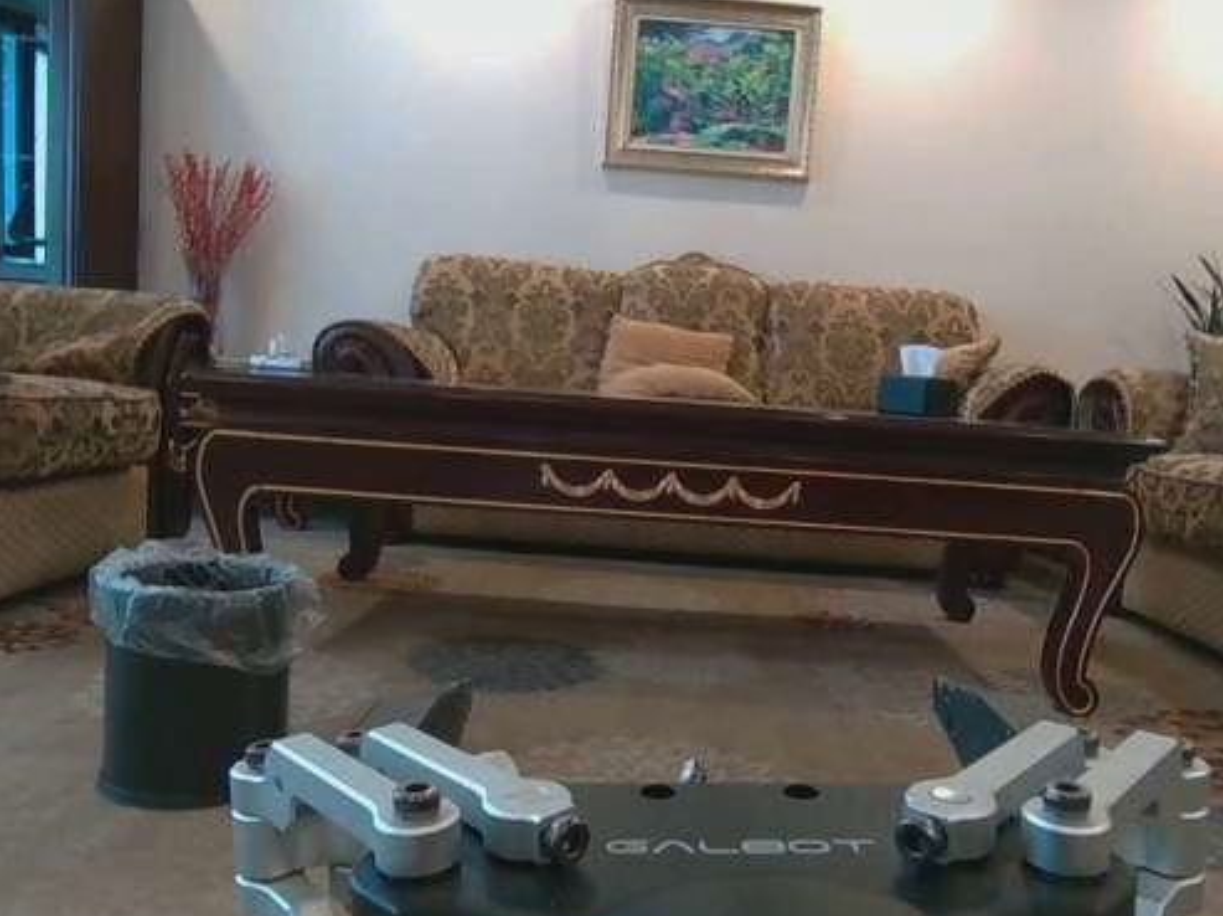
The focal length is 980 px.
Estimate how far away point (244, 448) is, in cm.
169.8
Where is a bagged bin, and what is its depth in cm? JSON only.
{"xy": [209, 629], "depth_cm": 113.5}
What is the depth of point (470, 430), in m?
1.69
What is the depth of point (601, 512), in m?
1.71
